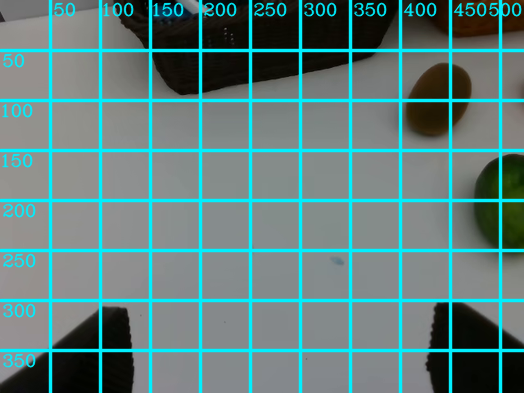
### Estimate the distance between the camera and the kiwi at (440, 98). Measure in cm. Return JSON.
{"answer_cm": 46.4}

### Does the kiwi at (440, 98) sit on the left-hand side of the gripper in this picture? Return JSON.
{"answer": false}

